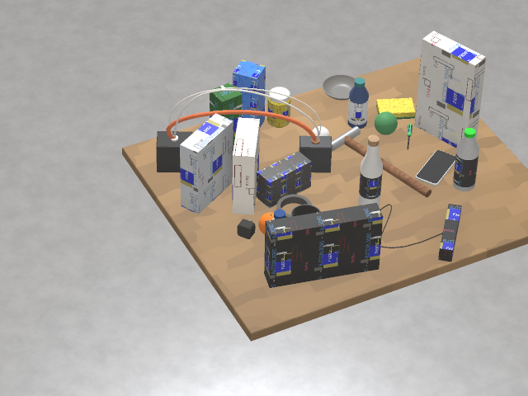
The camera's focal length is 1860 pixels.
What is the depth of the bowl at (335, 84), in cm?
579.5
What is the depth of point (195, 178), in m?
5.02
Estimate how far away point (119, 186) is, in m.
6.36
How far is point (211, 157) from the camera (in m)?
5.03
